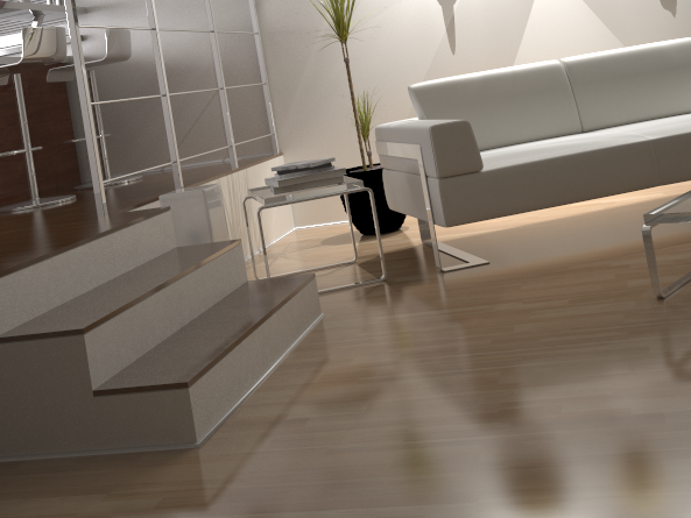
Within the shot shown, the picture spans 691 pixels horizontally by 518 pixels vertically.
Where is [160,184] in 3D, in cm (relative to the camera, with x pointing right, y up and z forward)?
(-90, 36, 497)

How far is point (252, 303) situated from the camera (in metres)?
3.31

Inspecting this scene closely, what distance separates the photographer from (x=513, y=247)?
4.38 meters

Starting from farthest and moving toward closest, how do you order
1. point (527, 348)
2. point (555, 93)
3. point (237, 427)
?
1. point (555, 93)
2. point (527, 348)
3. point (237, 427)

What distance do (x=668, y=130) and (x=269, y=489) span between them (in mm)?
2598

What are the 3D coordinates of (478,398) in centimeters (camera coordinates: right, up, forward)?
(31, -32, 255)

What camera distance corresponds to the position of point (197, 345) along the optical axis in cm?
286

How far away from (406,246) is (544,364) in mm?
2148

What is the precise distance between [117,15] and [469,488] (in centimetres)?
471

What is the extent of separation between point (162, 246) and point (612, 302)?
1.51 meters

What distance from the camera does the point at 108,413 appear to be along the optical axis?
8.44 ft

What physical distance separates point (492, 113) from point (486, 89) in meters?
0.12

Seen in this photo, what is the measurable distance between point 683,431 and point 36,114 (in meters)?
4.51

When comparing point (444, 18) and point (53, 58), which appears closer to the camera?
point (53, 58)

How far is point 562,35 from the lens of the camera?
217 inches

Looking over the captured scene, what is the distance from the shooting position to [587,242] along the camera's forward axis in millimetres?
4213

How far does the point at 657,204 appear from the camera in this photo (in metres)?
4.86

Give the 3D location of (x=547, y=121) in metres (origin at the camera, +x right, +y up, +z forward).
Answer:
(0.90, 0.61, 4.59)

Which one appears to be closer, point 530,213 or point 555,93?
point 555,93

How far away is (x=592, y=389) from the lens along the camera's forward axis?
2485 mm

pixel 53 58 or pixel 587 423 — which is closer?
pixel 587 423

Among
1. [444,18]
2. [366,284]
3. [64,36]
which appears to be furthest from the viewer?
[444,18]

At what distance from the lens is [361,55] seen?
18.9 ft
